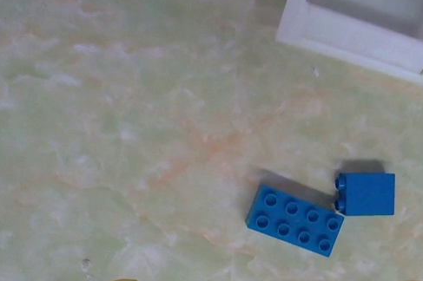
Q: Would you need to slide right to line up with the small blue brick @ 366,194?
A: Yes
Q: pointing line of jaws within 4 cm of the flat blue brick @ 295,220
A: No
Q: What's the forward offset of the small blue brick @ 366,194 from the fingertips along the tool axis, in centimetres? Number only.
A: 14.4
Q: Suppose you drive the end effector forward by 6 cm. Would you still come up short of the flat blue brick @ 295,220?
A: Yes
